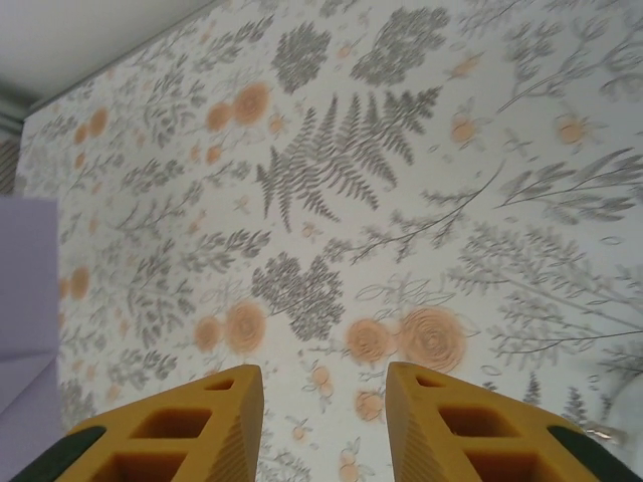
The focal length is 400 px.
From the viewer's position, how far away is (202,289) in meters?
0.34

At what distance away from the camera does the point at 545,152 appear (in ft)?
0.72

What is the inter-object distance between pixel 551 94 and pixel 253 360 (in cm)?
26.4

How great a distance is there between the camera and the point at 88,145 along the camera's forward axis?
501 mm

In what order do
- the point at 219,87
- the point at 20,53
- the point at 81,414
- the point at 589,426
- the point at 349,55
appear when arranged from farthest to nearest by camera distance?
the point at 20,53 > the point at 81,414 > the point at 219,87 > the point at 349,55 > the point at 589,426

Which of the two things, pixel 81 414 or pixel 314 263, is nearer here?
pixel 314 263

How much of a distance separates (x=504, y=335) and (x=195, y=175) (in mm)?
297

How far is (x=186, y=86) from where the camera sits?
41.0cm

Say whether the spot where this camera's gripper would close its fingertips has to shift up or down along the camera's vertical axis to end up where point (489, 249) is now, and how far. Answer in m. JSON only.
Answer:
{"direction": "up", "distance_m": 0.029}

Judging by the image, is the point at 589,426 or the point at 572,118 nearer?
the point at 589,426

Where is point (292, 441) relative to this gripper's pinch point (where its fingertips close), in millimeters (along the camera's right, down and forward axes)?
(-21, 104, 177)

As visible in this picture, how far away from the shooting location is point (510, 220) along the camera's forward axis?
8.74 inches

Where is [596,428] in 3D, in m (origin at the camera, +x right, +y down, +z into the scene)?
(0.130, 0.089, 0.186)

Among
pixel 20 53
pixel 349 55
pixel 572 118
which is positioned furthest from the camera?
pixel 20 53

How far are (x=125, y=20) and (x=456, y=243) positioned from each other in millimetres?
521

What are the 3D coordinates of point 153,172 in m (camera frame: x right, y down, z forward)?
(-0.178, -0.072, 0.415)

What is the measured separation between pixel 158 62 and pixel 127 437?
1.568 feet

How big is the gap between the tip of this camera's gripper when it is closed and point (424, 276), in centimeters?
16.2

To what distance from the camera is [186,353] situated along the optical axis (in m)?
0.34

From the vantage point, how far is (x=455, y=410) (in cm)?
7.2

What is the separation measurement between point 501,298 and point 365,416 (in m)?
0.11

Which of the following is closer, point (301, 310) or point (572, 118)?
point (572, 118)

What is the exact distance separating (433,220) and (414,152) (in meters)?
0.05

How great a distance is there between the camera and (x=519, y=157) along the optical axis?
22.5cm

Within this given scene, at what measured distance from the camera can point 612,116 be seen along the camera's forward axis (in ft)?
0.67

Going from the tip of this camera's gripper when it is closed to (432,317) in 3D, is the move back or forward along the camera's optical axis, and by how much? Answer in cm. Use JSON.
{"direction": "forward", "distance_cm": 14.2}

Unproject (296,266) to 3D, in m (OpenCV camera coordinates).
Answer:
(-0.019, 0.020, 0.294)
